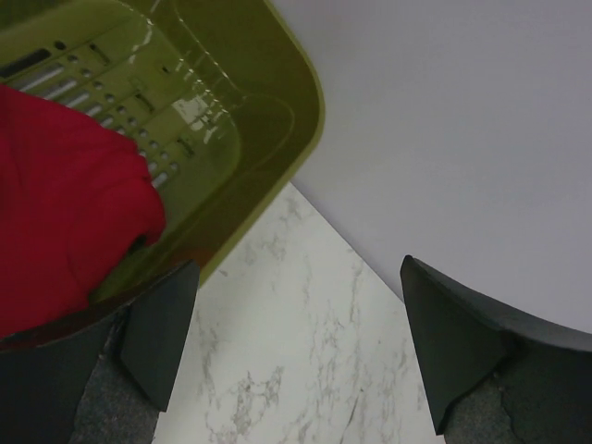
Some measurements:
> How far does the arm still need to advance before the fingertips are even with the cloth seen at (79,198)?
around 6 in
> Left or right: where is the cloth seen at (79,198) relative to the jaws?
left
